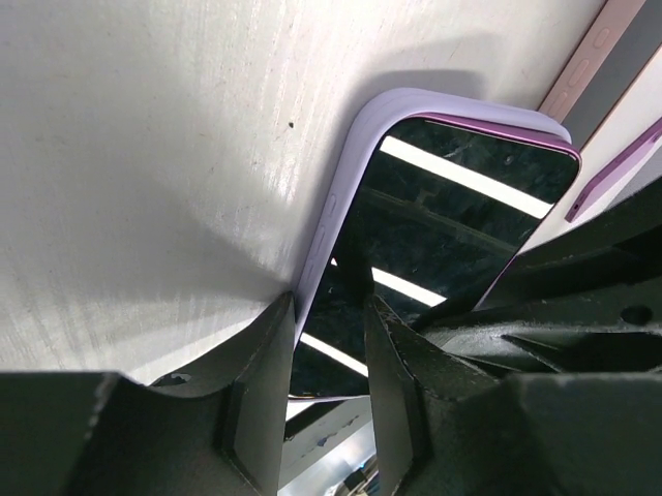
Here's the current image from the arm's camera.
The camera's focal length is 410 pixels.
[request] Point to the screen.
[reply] 455,221
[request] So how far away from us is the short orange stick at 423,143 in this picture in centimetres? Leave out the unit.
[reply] no short orange stick in this image
